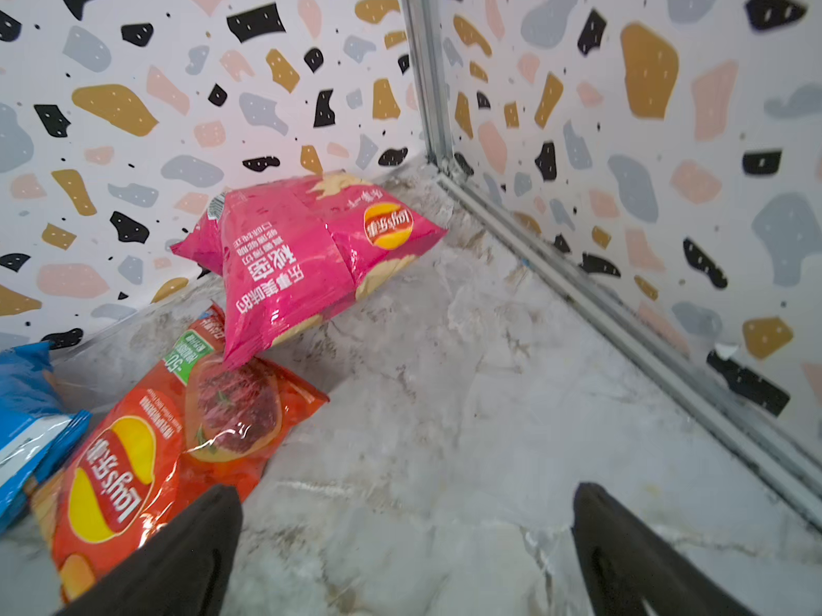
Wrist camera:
Question: Depth to the orange-red bag near [197, 428], please. I need it in mm.
Answer: 258

Question: Is the gripper going to be short of the pink bag near [311, 240] even after moving 100 mm in the direction it points?
Answer: yep

Question: Left of the end effector or right of it, where's the orange-red bag near [197, 428]?
Answer: left

